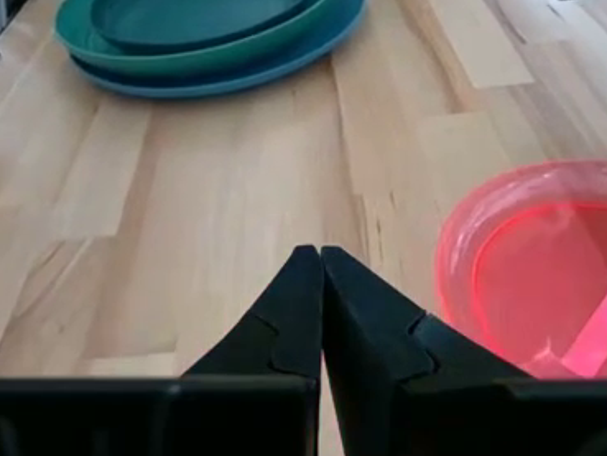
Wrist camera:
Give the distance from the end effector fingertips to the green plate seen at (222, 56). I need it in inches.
Roughly 11.3 inches.
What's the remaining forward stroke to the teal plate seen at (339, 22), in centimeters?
Roughly 33.9 centimeters.
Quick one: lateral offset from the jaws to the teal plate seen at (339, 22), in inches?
Right 1.5 inches.
